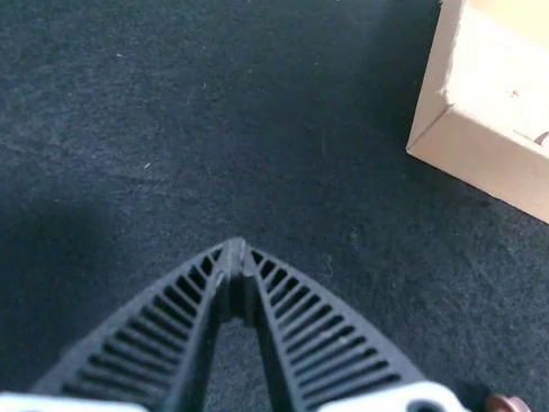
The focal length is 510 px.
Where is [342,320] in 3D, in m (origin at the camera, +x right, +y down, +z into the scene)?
(0.013, 0.023, 0.101)

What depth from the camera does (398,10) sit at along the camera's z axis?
32.6 centimetres

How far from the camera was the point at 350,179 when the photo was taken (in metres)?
0.249

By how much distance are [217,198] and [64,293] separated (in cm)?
7.2

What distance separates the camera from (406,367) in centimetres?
8.9

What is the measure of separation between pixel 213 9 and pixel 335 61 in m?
0.075

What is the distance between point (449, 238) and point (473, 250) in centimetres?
1.3

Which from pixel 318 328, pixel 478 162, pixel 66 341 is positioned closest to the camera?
pixel 318 328

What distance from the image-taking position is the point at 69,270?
0.197 meters

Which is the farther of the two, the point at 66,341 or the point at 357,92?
the point at 357,92

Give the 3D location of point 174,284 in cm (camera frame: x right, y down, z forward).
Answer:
(-2.1, 1.7, 11.2)

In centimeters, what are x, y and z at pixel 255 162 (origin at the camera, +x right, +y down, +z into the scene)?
(-0.9, -2.1, 24.1)

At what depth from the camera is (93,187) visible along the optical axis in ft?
0.711

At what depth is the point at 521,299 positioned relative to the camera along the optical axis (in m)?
0.239

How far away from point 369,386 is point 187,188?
0.508 feet

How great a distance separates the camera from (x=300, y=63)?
280 millimetres

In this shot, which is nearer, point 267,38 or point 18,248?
point 18,248

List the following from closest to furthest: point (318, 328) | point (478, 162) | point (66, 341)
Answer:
point (318, 328) < point (66, 341) < point (478, 162)

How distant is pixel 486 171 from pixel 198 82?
15.4 cm

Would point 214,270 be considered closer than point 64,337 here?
Yes

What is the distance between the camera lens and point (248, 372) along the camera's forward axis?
0.198m

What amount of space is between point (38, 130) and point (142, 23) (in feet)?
0.276

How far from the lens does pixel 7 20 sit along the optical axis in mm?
248
